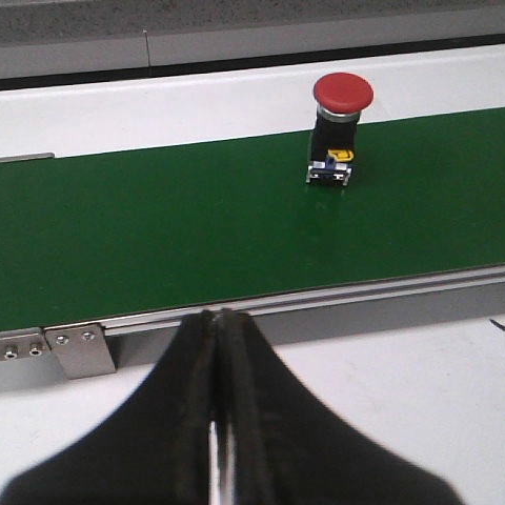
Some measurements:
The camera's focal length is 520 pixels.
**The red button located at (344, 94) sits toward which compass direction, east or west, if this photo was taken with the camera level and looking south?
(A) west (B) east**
(A)

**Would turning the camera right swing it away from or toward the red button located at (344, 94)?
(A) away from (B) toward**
(B)

